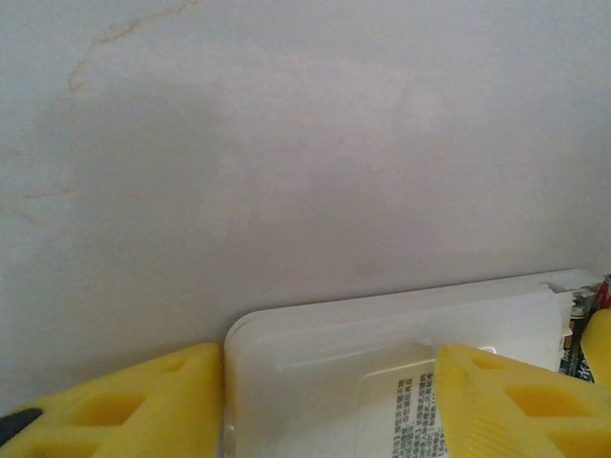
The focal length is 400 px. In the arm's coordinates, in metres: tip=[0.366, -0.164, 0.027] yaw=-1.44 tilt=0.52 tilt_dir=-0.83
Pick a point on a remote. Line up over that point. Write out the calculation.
Remote: at (333, 364)
Spot straight below the gripper: (329, 364)
Error right in the image: about -0.002 m
Error up in the image: about 0.003 m
Image right, in the arm's axes = (cos(yaw), sin(yaw)) = (cos(-1.44), sin(-1.44)) = (0.130, -0.991)
Image up, in the arm's axes = (-sin(yaw), cos(yaw)) = (0.991, 0.130)
Move = error right * image right + error up * image up = -0.002 * (0.130, -0.991) + 0.003 * (0.991, 0.130) = (0.003, 0.002) m
Goal = tip + move = (0.366, -0.164) + (0.003, 0.002) = (0.369, -0.162) m
Distance to move = sqrt(0.003^2 + 0.002^2) = 0.004 m
Already lined up (within 0.02 m)? 0.004 < 0.02, so yes
